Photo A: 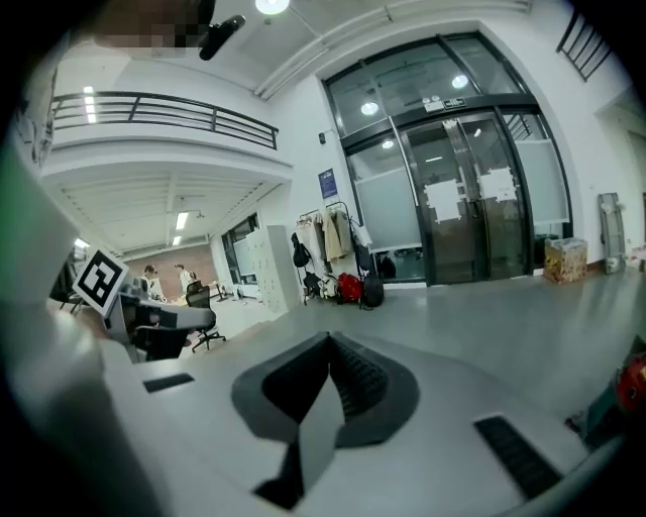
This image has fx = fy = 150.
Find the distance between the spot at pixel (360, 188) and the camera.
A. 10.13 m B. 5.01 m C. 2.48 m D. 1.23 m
C.
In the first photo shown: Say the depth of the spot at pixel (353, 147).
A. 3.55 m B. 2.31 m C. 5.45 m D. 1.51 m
B.
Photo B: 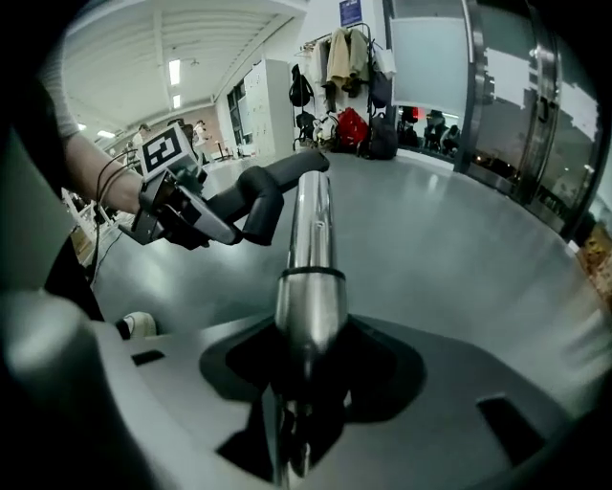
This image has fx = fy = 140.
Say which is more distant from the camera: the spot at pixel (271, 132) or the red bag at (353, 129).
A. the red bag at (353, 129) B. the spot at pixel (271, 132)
B.
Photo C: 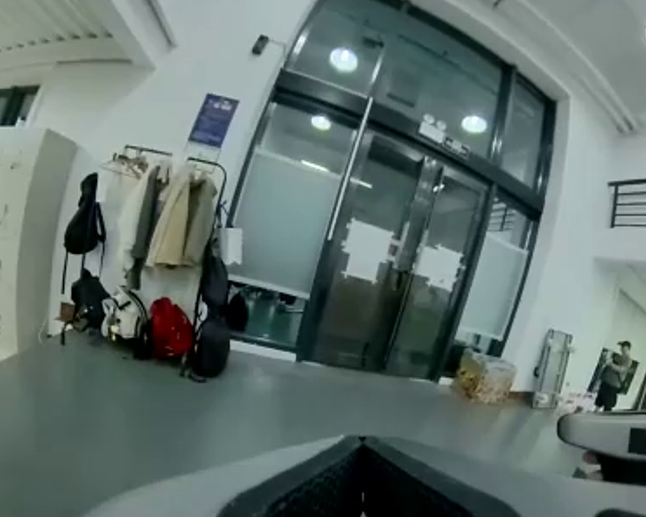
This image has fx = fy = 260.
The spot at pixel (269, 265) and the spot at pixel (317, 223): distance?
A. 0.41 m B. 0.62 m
B.
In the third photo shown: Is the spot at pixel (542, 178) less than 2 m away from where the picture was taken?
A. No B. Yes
A.
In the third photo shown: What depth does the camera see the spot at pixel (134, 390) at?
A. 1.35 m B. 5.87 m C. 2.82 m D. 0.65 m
A.
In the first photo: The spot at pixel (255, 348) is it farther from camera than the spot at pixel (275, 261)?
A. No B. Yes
A.
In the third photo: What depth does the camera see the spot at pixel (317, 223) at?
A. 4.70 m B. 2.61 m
B.
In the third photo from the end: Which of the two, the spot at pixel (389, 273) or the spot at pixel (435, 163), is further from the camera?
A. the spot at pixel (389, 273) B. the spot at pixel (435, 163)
A.
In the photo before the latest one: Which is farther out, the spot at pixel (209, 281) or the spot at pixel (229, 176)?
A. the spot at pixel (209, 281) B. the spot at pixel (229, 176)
B.
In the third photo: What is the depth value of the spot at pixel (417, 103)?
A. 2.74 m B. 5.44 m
A.
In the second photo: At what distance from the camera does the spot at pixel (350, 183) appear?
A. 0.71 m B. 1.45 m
A.
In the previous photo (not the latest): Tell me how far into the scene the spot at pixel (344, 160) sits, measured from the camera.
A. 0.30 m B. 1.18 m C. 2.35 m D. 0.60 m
B.
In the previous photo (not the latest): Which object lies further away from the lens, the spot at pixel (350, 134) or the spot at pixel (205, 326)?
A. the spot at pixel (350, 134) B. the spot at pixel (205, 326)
A.
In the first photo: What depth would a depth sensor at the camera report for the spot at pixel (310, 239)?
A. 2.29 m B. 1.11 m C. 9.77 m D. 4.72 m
A.
